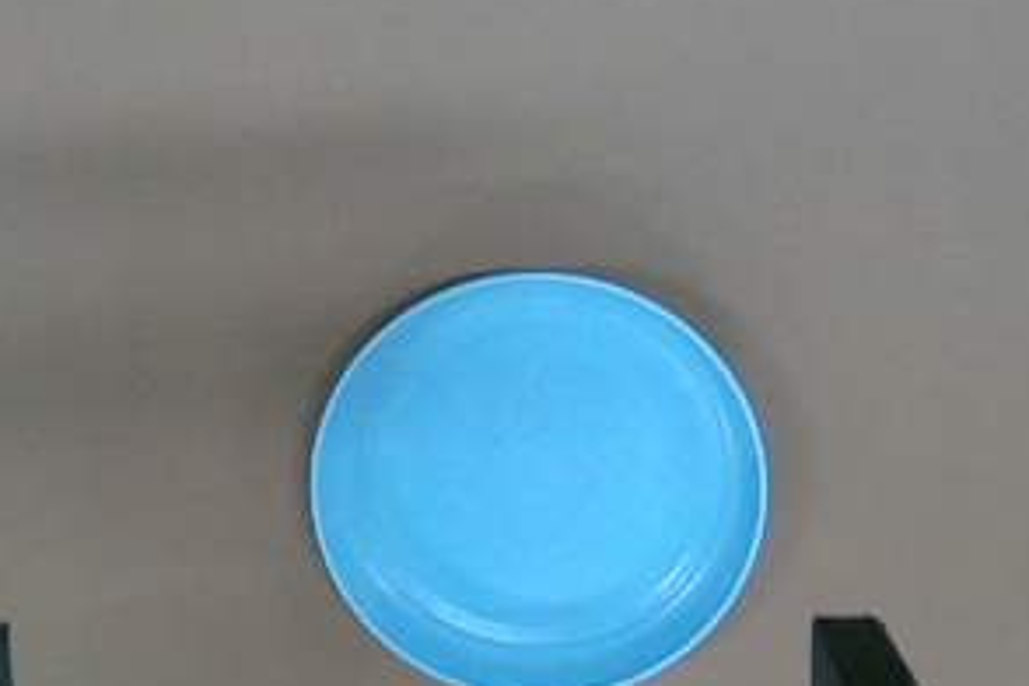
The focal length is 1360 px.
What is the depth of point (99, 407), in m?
0.611
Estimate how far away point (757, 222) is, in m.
0.587
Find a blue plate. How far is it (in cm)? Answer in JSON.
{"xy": [537, 481], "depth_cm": 60.7}
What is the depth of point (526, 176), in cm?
58.7
